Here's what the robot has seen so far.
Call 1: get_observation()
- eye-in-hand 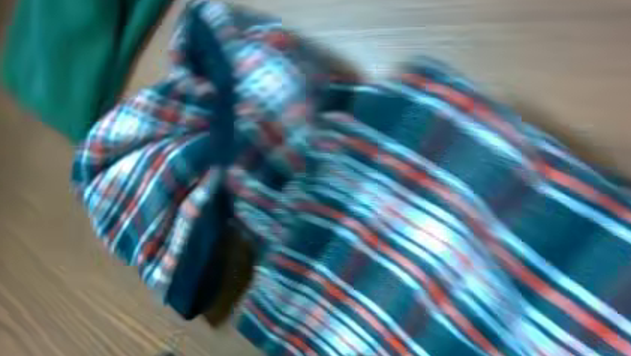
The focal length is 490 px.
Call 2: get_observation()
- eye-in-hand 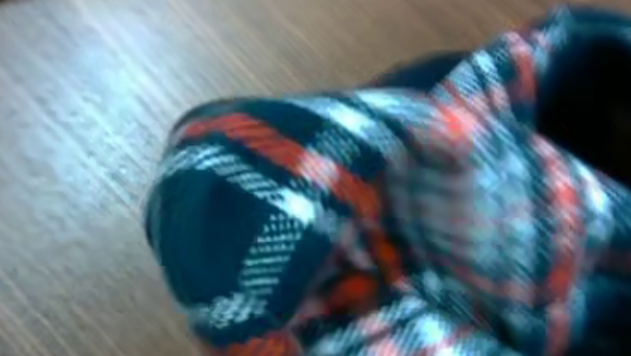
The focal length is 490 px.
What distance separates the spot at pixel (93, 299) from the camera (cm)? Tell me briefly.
It's about 13.0 cm away.
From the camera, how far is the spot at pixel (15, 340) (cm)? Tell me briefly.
It's 12.3 cm away.
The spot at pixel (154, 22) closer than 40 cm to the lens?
Yes.
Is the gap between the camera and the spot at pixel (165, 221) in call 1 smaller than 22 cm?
No.
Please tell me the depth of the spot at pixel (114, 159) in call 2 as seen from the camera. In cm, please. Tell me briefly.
About 14.4 cm from the camera.
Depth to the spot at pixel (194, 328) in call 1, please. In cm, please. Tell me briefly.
Looks like 33.8 cm.
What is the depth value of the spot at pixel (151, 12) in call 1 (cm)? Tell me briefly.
About 42.6 cm.
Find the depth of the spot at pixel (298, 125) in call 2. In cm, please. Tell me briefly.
It's about 7.5 cm away.
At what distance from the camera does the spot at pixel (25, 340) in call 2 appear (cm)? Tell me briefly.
About 12.3 cm.
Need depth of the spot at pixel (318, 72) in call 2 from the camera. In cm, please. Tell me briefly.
Approximately 16.8 cm.
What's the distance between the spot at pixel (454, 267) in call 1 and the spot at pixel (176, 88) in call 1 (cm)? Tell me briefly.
They're about 21.5 cm apart.
